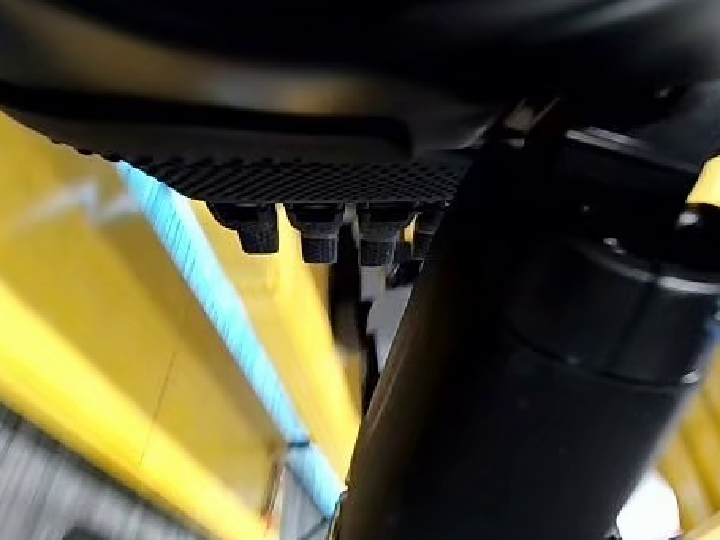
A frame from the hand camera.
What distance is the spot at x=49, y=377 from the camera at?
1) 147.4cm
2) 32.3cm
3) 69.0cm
3) 69.0cm
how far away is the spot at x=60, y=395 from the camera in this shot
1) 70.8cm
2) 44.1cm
1) 70.8cm
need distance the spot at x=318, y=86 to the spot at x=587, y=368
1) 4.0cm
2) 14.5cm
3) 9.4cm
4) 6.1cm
1) 4.0cm
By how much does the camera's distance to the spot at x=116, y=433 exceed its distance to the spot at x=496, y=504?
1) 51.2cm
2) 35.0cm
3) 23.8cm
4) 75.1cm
4) 75.1cm
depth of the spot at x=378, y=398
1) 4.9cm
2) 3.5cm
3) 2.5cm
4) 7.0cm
4) 7.0cm
